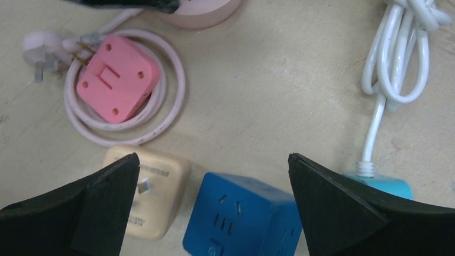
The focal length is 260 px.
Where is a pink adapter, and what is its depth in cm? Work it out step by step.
Pixel: (120, 77)
Opposite edges: (95, 111), (139, 49)
Apparent size = √((139 - 95)² + (111 - 49)²) = 76 px
Physical size ≈ 6.7 cm
Depth = focal length × physical size / apparent size = 260 × 6.7 / 76 = 22.9 cm
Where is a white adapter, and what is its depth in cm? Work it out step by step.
Pixel: (164, 170)
Opposite edges: (129, 235), (150, 152)
Apparent size = √((150 - 129)² + (235 - 152)²) = 86 px
Physical size ≈ 5.6 cm
Depth = focal length × physical size / apparent size = 260 × 5.6 / 86 = 16.9 cm
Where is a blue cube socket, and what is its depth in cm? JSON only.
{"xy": [244, 223], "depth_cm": 15.7}
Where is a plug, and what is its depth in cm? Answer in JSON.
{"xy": [45, 56], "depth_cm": 21.6}
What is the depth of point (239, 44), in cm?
24.1
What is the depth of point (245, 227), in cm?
15.6
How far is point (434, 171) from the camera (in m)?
0.23
